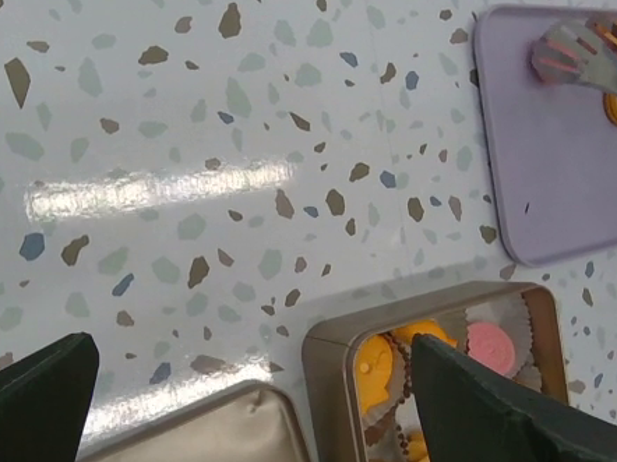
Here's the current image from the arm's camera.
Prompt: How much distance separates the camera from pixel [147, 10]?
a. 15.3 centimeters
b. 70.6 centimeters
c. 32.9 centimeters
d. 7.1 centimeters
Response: c.

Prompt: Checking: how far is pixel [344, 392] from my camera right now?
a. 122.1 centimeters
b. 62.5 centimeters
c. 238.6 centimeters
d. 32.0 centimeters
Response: d.

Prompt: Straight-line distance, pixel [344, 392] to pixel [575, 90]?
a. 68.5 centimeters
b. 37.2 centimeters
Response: b.

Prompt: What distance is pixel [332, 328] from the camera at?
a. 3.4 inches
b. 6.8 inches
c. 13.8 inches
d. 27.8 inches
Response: c.

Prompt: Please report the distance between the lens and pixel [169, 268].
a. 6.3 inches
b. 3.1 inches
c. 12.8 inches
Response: c.

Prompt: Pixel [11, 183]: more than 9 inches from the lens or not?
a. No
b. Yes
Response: b.

